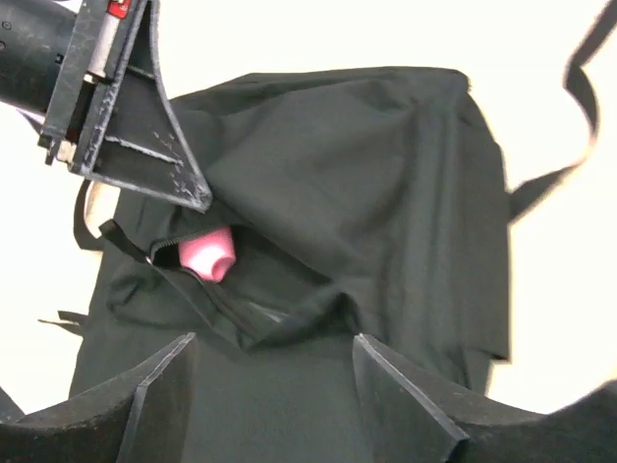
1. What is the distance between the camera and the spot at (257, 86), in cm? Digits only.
37.4
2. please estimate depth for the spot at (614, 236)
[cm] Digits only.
35.4
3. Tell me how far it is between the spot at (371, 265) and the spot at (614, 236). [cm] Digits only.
21.8
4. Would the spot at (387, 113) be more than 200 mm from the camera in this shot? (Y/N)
Y
